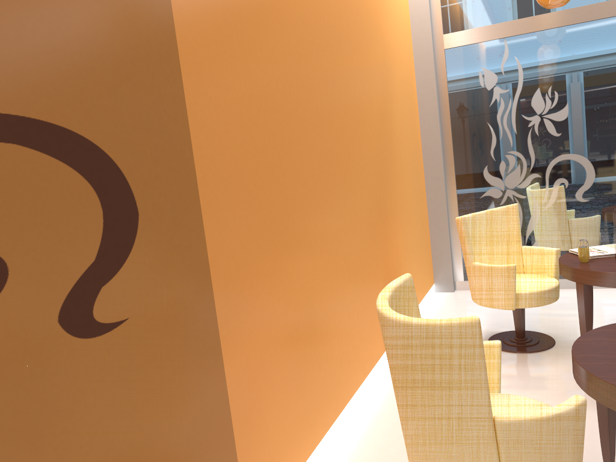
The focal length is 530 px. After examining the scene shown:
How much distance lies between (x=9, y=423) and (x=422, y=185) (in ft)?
15.5

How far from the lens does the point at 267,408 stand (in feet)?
7.51

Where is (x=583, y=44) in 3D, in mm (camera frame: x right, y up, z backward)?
(2528, 1710, -4900)

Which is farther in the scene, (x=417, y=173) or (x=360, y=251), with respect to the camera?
(x=417, y=173)

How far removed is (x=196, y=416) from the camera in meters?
1.83

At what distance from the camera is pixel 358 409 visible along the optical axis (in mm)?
3291

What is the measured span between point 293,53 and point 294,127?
390 mm

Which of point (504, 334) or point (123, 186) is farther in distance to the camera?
point (504, 334)

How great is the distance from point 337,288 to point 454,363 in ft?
4.88

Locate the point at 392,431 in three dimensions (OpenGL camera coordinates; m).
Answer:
(0.47, -1.12, -2.98)

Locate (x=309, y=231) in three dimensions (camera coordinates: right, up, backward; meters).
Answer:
(0.01, 0.00, -2.80)

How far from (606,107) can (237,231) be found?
4256mm

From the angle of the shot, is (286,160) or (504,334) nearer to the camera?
(286,160)

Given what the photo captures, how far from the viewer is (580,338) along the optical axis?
2.22 m

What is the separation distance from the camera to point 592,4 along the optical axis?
15.8ft

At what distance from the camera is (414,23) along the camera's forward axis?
17.6ft

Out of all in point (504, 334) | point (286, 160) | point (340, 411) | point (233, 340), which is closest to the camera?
point (233, 340)

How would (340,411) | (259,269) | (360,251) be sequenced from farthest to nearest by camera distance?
(360,251)
(340,411)
(259,269)

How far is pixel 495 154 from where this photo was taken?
535 cm

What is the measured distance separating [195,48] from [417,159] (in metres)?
3.67

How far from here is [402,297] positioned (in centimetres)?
221

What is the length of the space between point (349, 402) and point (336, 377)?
47 cm

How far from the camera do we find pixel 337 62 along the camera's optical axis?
3.34 metres
